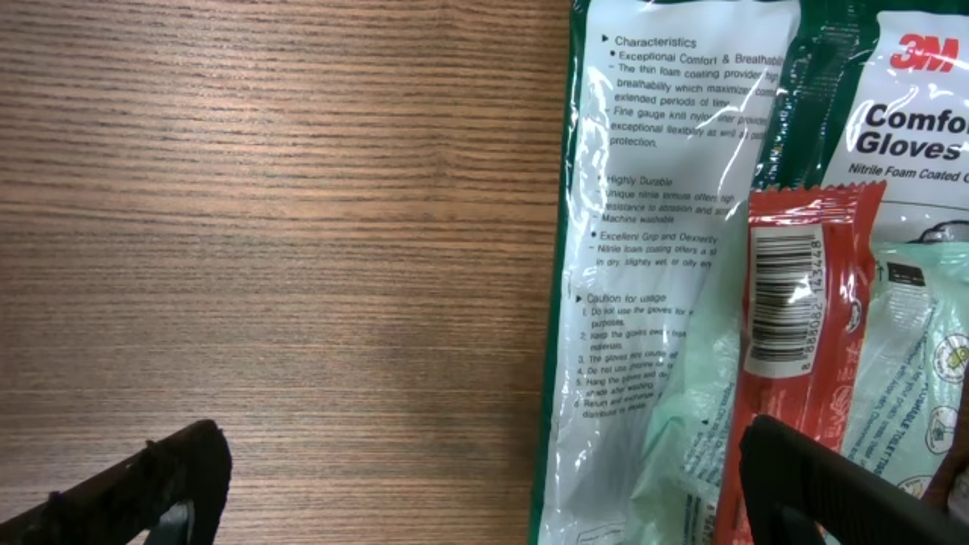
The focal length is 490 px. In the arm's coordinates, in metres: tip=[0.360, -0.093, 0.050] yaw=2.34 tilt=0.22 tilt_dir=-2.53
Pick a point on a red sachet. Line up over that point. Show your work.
Red sachet: at (809, 226)
Spot straight below the gripper: (476, 339)
Offset right in the picture ≈ 0.066 m
Offset up in the picture ≈ 0.042 m
Picture right, in the arm's axes = (cos(yaw), sin(yaw)) = (cos(2.34), sin(2.34)) = (-0.696, 0.718)
Picture up, in the arm's axes = (-sin(yaw), cos(yaw)) = (-0.718, -0.696)
Move = offset right × picture right + offset up × picture up = 0.066 × (-0.696, 0.718) + 0.042 × (-0.718, -0.696) = (-0.076, 0.018) m
Goal = tip + move = (0.360, -0.093) + (-0.076, 0.018) = (0.284, -0.075) m
Distance to move = √((-0.076)² + 0.018²) = 0.078 m
Already lined up (within 0.02 m)? 0.078 ≥ 0.02, so no
